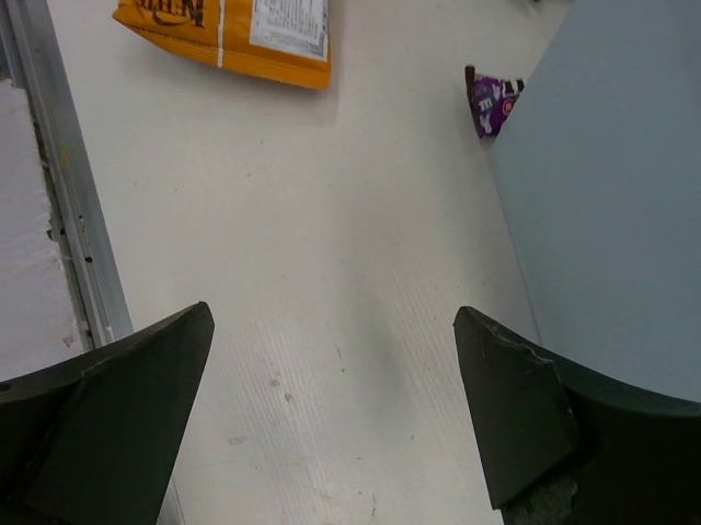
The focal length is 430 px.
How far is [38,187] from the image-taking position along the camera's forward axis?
0.388 metres

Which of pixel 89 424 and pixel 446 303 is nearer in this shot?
pixel 89 424

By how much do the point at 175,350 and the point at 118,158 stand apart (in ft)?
1.105

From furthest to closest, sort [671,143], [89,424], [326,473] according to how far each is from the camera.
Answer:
1. [326,473]
2. [671,143]
3. [89,424]

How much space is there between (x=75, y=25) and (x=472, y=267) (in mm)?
445

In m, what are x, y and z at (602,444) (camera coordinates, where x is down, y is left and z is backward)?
(0.027, -0.039, -0.065)

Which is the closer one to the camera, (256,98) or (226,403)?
(226,403)

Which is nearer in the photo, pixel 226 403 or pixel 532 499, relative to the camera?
pixel 532 499

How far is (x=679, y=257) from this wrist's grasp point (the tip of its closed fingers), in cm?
14.0

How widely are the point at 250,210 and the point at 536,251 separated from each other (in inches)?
9.18

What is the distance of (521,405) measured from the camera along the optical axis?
9.6cm

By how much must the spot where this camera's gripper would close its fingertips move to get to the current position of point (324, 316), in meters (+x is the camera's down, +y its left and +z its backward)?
(0.022, 0.015, -0.200)

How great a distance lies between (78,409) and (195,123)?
36.0 centimetres

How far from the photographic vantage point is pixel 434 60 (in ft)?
1.249

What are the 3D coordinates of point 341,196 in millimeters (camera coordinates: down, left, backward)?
(-62, 8, -365)

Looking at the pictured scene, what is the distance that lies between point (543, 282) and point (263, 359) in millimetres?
225

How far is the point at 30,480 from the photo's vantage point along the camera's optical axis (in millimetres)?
67

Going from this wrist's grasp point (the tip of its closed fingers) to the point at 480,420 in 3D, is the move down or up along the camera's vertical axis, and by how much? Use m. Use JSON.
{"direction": "down", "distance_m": 0.028}

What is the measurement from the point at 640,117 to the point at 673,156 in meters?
0.023

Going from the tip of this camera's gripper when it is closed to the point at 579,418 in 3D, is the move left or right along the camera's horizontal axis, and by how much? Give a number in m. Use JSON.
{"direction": "right", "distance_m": 0.045}

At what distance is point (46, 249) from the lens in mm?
375

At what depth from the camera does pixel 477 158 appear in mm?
362

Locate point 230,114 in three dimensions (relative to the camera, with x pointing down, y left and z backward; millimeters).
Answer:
(-140, 109, -387)

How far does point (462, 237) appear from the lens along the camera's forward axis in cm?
35.1

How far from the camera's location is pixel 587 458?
0.069 metres

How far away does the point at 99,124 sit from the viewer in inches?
15.57

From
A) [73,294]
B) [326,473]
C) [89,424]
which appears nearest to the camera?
[89,424]
